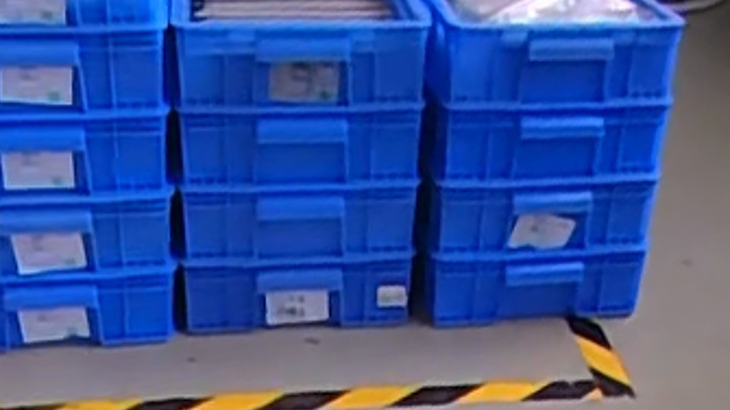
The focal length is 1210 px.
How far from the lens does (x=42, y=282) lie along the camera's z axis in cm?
144.4

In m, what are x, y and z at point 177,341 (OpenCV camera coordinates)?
(-0.230, 0.167, 1.497)

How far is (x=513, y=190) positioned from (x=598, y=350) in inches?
8.94

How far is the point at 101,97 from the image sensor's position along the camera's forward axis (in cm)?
138.2

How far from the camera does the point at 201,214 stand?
1.459 meters

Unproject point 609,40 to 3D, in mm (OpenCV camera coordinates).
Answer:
(295, -199, 1455)

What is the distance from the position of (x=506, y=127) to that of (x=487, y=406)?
0.338m

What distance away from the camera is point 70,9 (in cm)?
131.6

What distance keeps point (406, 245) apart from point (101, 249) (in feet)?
1.216

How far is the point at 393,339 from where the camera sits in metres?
1.551

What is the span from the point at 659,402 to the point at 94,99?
2.471 ft

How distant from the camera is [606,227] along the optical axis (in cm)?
155.2

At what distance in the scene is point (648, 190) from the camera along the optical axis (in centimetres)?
154.4

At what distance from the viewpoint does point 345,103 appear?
57.42 inches

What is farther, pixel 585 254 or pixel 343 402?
pixel 585 254

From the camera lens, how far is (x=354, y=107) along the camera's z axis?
1.458 meters

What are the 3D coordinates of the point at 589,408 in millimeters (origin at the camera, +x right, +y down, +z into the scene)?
(267, 242, 1423)

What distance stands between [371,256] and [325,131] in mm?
168

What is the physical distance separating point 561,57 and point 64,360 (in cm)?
70.3
